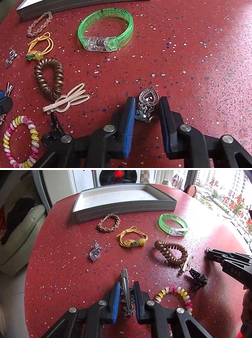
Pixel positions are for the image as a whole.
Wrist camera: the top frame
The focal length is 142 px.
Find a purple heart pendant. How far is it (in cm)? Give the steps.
Position in the image: (147, 102)
Opposite edges: (143, 121), (151, 86)
Apparent size = √((151 - 143)² + (121 - 86)²) = 36 px
Physical size ≈ 3.4 cm
Depth = focal length × physical size / apparent size = 142 × 3.4 / 36 = 13.4 cm
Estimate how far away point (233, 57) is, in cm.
15.9
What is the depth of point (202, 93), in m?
0.135
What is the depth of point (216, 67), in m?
0.151
